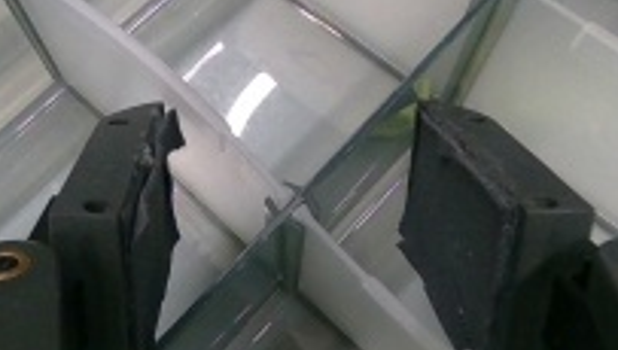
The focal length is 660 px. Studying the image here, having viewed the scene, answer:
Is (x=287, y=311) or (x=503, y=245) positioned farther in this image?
(x=287, y=311)

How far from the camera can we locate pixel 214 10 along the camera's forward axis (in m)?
0.145

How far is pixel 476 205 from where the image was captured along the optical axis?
0.079 meters

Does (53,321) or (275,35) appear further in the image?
(275,35)

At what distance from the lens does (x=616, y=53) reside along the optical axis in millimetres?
97

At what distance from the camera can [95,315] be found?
7.0 cm

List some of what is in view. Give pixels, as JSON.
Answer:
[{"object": "white divider", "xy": [105, 74]}]

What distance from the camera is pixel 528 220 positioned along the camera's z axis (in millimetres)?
70

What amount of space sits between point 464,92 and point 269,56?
4.3 cm

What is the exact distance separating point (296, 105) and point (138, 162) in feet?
0.204

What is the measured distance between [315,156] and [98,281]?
0.229 ft

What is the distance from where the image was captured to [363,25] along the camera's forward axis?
13.7cm

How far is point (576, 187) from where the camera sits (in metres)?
0.119

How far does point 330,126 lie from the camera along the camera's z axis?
13.6cm

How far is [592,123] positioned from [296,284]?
5.6 cm

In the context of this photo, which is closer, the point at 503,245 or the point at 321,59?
the point at 503,245

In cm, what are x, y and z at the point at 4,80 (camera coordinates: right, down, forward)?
(-6.6, -2.0, 13.7)

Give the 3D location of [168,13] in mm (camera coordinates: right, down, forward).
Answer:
(-31, -36, 145)
